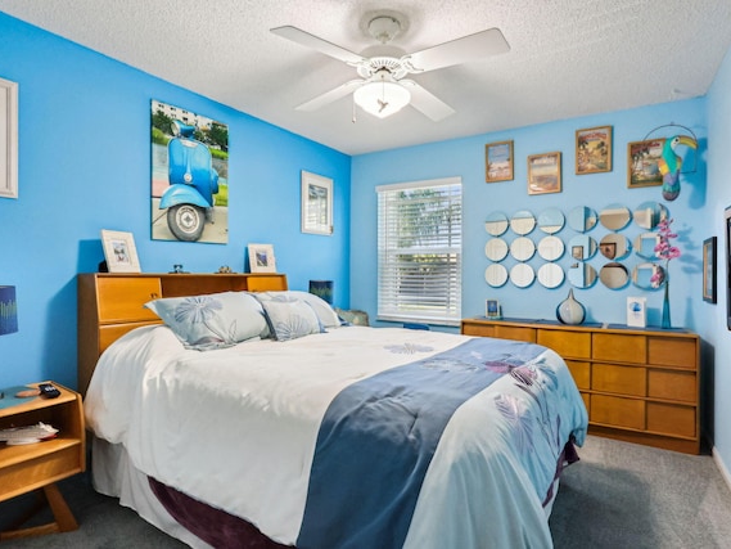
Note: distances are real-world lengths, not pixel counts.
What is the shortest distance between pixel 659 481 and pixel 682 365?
35.0 inches

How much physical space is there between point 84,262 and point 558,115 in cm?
380

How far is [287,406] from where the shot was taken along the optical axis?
1.57 metres

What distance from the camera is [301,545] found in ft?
4.43

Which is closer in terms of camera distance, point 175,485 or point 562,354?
point 175,485

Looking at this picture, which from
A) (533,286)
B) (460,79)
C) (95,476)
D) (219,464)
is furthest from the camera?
(533,286)

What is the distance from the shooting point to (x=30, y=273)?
7.59ft

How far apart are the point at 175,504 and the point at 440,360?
1.37 m

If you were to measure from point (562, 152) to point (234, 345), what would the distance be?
10.6 feet

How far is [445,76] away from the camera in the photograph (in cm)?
287

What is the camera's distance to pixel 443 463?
1.20m

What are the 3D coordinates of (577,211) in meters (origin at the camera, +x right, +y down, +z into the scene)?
(1.86, -0.55, 3.68)

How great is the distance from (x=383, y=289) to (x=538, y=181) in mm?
1972

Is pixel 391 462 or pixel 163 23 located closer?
pixel 391 462

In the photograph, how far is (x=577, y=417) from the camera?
88.6 inches

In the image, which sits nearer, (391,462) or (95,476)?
(391,462)

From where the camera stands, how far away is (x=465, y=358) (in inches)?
85.4

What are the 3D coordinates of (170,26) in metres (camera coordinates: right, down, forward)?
(-1.09, -1.38, 2.31)

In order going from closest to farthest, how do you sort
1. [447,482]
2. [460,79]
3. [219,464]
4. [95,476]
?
1. [447,482]
2. [219,464]
3. [95,476]
4. [460,79]

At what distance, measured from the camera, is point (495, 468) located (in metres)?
1.21

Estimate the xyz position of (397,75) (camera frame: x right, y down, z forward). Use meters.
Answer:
(0.19, -1.17, 2.46)

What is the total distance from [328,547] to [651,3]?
282cm

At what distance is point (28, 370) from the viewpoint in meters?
2.31
